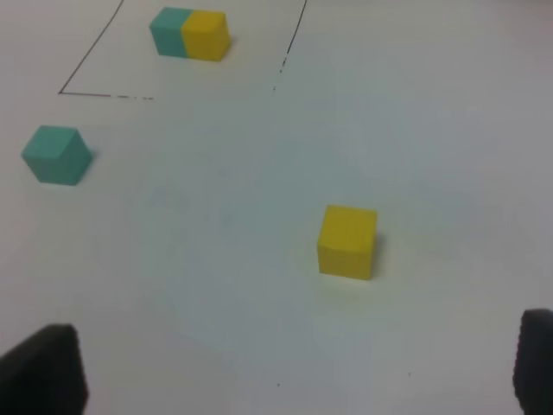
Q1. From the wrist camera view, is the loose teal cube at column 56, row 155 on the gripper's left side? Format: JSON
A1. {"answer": true}

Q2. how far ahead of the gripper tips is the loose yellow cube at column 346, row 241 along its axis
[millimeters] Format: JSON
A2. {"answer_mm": 245}

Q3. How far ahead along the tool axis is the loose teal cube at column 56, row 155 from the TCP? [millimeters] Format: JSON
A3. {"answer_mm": 361}

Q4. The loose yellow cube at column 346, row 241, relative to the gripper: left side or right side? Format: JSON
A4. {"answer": "right"}

